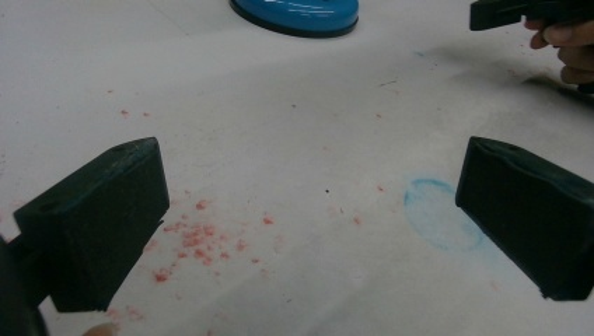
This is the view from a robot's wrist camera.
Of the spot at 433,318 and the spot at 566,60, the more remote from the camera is the spot at 566,60.
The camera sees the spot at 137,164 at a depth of 7 centimetres.
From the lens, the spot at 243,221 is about 14 centimetres away.
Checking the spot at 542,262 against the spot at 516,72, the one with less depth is the spot at 542,262.
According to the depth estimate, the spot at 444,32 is 38 centimetres from the camera.
